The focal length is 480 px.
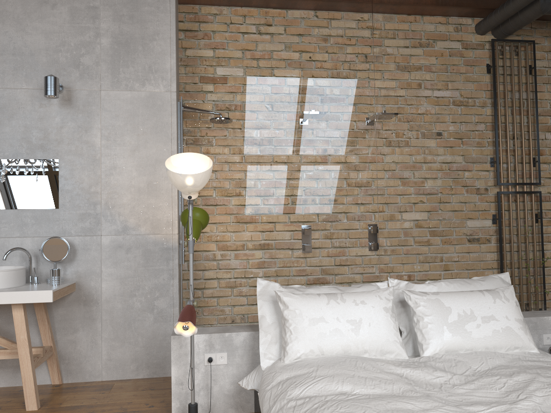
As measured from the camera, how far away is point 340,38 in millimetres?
3349

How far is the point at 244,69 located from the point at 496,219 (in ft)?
6.86

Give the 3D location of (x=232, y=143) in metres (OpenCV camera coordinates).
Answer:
(-0.29, -0.43, 3.21)

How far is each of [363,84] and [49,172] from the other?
2427 millimetres

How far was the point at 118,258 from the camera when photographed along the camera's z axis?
368 centimetres

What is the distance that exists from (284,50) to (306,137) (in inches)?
24.3

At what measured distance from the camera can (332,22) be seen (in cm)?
335

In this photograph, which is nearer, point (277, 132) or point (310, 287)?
point (310, 287)

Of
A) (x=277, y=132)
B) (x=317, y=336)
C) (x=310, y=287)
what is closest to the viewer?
(x=317, y=336)

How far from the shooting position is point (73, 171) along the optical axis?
366cm

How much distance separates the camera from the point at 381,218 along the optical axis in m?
3.34

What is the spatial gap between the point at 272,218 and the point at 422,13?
1845 mm

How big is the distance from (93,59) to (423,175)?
2650 mm

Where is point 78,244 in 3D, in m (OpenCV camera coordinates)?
(-1.50, 0.29, 3.64)

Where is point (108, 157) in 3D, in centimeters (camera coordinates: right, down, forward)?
(-129, -38, 370)

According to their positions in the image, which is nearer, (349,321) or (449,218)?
(349,321)

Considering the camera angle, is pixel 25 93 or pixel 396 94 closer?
pixel 396 94

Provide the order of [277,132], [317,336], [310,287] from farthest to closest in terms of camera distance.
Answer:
[277,132]
[310,287]
[317,336]

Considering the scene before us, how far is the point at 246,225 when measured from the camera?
320 centimetres

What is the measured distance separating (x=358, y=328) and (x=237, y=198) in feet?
3.81

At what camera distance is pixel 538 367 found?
239 centimetres

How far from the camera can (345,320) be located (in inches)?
104

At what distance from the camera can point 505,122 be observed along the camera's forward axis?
138 inches
